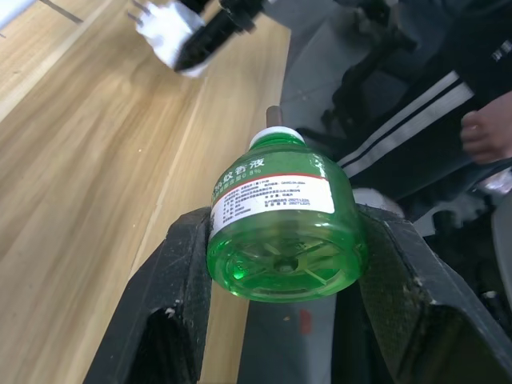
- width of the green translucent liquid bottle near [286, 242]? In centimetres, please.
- 3.8 cm
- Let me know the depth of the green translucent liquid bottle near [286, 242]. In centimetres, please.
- 7.5 cm
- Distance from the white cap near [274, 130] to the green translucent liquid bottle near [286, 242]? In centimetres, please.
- 4.8 cm
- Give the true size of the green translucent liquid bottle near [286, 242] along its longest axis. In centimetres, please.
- 5.6 cm
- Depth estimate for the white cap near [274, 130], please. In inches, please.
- 4.3 in
